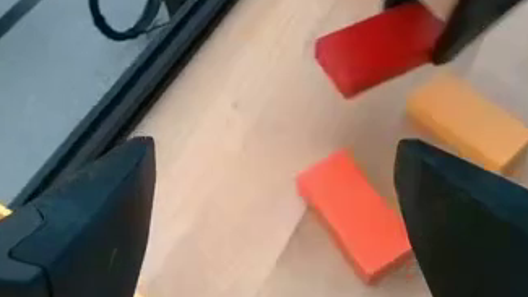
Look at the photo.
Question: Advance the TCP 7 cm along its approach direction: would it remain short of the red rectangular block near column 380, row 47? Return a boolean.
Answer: true

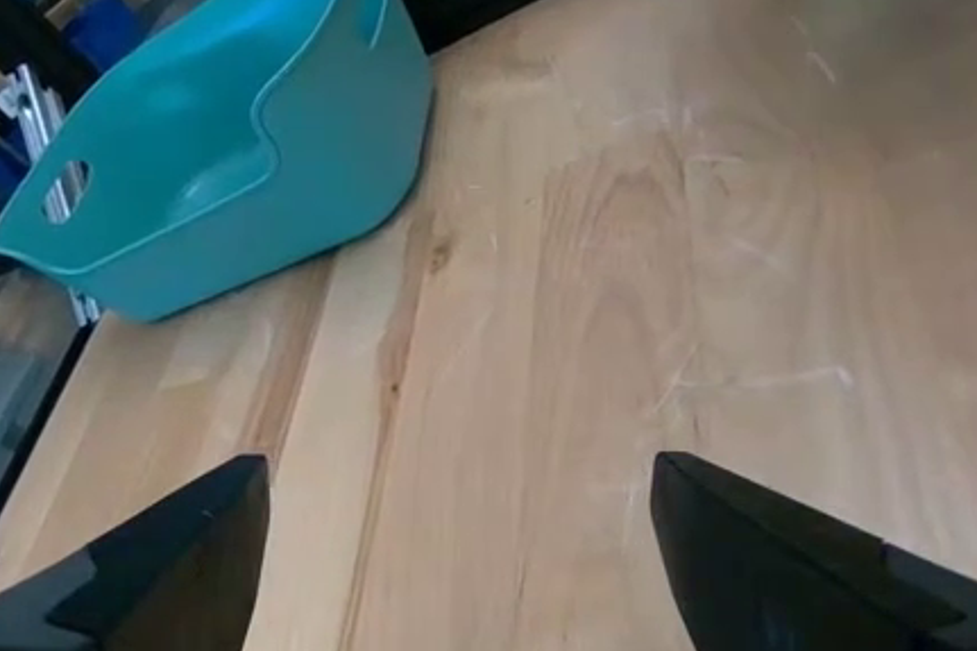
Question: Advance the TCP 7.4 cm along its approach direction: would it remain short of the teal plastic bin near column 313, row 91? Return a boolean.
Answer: true

